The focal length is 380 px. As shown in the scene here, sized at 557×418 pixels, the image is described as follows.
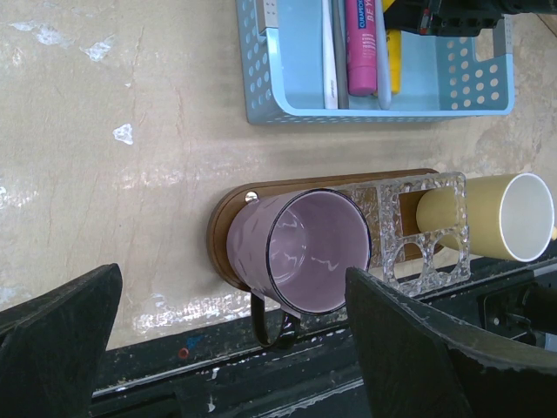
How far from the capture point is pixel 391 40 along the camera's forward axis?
15.91 inches

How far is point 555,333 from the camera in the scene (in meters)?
0.51

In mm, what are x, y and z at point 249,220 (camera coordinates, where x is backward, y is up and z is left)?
(-285, -9, 23)

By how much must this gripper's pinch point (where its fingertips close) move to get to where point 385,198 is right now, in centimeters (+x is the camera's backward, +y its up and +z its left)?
(-15.6, 3.3, -10.3)

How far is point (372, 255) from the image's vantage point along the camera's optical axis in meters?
0.31

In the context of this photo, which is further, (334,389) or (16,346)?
(334,389)

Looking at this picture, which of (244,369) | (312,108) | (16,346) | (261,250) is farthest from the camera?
(312,108)

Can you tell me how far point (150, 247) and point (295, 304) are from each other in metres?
0.14

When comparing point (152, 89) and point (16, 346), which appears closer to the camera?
point (16, 346)

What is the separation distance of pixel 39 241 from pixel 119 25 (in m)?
0.19

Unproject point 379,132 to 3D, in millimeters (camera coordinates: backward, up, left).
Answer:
(-442, 88, -115)

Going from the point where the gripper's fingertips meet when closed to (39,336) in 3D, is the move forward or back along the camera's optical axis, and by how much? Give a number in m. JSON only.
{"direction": "back", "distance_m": 0.062}

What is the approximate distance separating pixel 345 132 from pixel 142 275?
0.850 ft

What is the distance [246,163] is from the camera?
0.36 meters

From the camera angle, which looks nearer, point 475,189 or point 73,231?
point 73,231

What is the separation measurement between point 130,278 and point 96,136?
4.81 inches

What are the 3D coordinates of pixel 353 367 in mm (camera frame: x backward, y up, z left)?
(-424, -176, -83)

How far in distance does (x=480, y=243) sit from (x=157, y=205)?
0.967 ft

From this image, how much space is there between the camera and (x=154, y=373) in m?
0.33

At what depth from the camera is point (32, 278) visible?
0.28 m

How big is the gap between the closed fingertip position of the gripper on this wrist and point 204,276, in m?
0.21

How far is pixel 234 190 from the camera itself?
0.33 meters

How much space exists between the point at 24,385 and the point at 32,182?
245 millimetres

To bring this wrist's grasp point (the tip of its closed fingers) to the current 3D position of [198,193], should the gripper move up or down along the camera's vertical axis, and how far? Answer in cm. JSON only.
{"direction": "up", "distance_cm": 3.9}

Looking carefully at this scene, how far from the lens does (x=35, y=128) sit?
27.6cm

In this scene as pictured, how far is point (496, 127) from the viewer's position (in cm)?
54.4

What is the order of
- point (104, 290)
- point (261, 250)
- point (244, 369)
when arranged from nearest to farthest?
point (104, 290), point (261, 250), point (244, 369)
